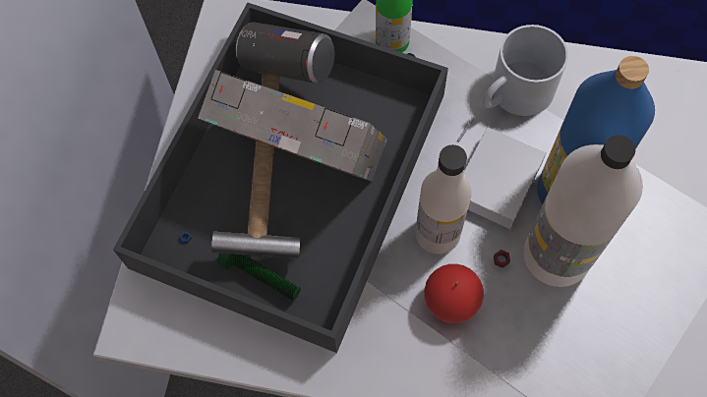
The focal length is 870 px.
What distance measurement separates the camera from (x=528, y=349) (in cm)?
109.1

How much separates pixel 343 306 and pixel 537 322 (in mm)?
255

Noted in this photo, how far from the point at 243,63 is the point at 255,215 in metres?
0.22

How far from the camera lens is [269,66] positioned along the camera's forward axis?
1.15 m

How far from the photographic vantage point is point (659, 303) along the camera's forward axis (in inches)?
43.78

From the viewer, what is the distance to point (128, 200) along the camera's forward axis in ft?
5.01

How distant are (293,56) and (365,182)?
198mm

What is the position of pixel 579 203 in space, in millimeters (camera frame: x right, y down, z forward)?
(235, 6, 908)

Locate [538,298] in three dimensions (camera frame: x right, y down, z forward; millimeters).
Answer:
(237, 128, 1117)

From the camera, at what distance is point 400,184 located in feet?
3.65

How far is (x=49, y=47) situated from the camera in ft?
3.71

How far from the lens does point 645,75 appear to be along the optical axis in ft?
2.91

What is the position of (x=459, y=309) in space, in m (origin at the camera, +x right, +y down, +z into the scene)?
(0.128, 0.134, 1.053)

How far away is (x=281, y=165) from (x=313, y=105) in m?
0.19

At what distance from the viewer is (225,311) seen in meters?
1.12

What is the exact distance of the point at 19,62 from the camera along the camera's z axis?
105.6 cm

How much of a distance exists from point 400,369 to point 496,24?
87.9cm
